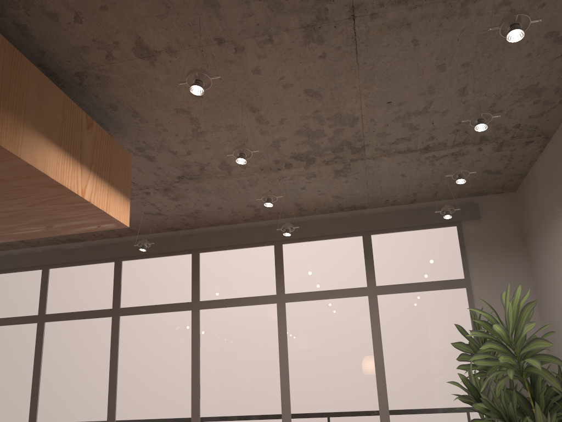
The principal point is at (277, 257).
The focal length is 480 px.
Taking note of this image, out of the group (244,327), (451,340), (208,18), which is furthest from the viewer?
(244,327)

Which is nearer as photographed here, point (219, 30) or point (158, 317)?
point (219, 30)

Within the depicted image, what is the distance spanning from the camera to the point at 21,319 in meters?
6.11

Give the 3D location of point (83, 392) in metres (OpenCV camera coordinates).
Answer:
(-2.28, 1.57, 5.69)

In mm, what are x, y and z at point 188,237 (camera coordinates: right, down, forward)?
(-1079, -255, 5876)

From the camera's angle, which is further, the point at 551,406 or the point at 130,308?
the point at 130,308

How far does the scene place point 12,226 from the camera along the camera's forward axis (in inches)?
134

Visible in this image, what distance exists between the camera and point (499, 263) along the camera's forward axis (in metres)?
5.10

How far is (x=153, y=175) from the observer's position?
4.48 metres

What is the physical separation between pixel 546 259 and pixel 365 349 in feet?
6.39

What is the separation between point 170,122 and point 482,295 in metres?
3.55

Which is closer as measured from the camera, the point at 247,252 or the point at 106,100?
the point at 106,100

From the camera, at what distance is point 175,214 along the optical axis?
17.9 feet

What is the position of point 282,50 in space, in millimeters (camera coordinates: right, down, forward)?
(30, -1251, 2926)

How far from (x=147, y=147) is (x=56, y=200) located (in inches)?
45.6

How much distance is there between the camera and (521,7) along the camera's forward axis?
2.68 metres

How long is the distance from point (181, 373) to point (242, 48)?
377cm

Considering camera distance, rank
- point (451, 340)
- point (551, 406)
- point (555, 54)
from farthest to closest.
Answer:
point (451, 340) > point (551, 406) > point (555, 54)

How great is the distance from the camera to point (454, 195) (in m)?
5.27

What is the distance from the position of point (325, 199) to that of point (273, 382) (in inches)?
80.9

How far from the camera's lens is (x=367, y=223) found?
545 cm

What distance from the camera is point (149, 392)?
5.52 meters

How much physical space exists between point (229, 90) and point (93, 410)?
13.5 feet
